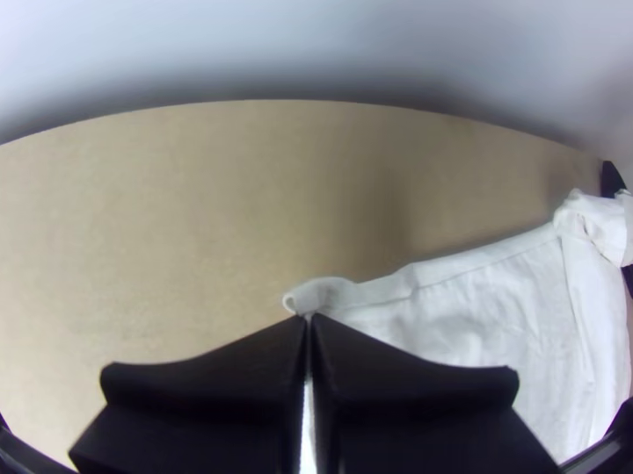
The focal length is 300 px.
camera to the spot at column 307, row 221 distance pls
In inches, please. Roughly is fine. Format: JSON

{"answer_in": 7}

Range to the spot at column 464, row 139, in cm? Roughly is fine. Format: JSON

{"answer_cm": 25}

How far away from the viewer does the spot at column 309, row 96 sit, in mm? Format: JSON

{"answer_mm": 349}

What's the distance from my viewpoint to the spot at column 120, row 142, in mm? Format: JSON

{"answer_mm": 158}

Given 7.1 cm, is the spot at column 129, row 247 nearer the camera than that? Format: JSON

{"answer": false}

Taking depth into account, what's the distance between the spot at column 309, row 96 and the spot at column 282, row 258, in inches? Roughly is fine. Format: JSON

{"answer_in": 10}

